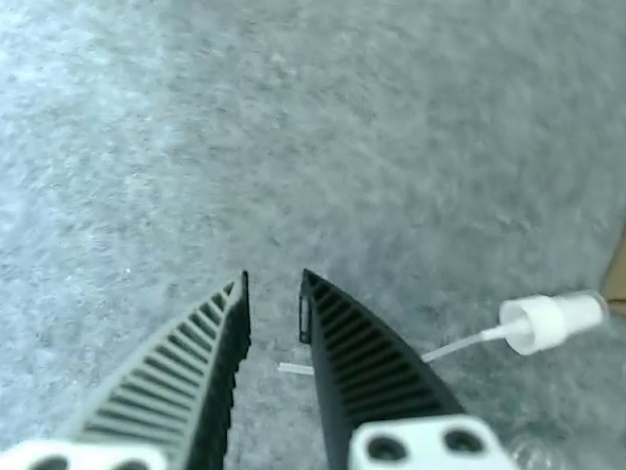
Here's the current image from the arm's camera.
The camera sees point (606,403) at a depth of 22 centimetres.
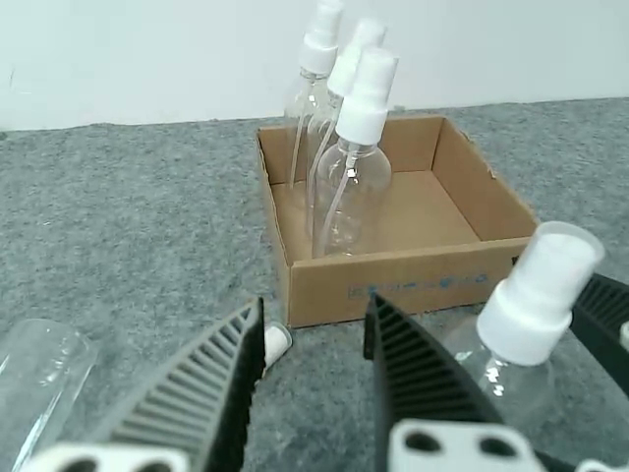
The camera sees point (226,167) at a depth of 40 centimetres.
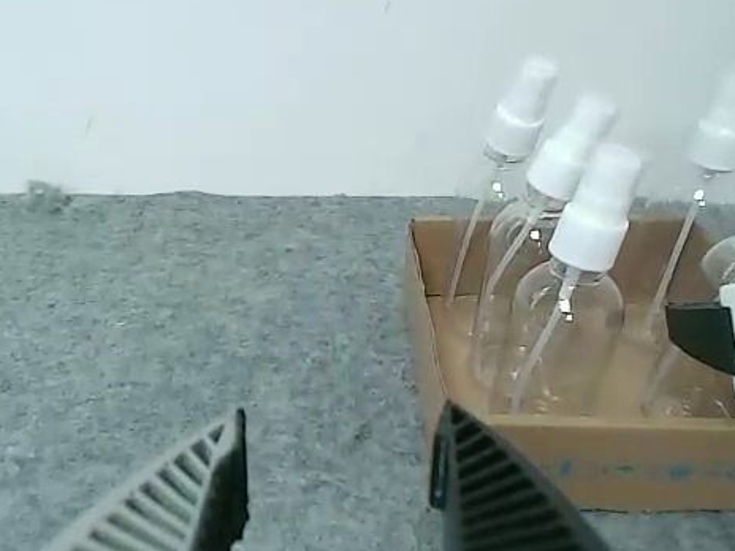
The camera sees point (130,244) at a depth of 47 centimetres.
